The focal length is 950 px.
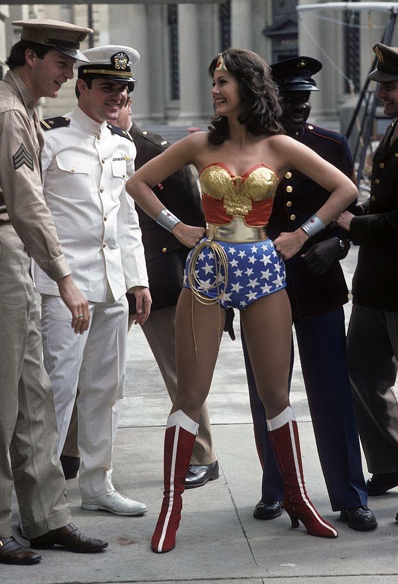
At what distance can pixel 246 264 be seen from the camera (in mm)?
3686

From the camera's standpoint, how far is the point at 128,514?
4.18 m

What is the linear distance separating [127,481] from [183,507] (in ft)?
1.52

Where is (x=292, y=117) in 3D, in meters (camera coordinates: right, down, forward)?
(0.40, -0.73, 3.98)

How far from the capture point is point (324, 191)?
4.02m

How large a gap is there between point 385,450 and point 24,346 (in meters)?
1.83

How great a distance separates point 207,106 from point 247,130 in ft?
153

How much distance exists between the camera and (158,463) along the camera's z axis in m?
4.93

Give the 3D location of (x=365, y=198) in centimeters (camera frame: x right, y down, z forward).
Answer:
(349, -195, 1980)

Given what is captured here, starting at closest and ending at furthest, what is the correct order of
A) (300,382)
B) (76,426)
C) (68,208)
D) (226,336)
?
(68,208)
(76,426)
(300,382)
(226,336)

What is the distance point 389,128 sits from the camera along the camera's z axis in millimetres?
4145

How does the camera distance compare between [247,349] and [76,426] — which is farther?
[76,426]

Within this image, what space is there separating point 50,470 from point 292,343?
1.14m

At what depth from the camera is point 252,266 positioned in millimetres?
3688

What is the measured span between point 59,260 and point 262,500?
58.8 inches

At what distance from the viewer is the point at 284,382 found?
3820 millimetres

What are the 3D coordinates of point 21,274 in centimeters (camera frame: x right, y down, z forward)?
(-66, -7, 354)

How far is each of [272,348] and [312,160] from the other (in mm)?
751

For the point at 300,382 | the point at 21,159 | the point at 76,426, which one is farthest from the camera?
the point at 300,382

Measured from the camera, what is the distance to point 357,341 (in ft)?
14.0

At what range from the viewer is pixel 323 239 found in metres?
4.05

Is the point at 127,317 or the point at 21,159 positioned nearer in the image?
the point at 21,159

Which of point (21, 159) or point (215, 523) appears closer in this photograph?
point (21, 159)
